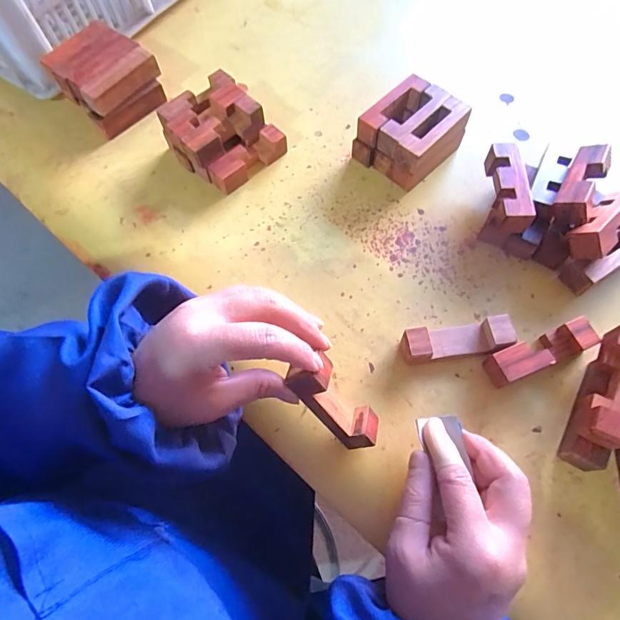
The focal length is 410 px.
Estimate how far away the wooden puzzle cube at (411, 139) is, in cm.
37.5
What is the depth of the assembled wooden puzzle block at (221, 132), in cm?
38.5
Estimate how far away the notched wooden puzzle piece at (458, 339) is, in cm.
30.6
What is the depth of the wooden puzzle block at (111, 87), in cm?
41.8
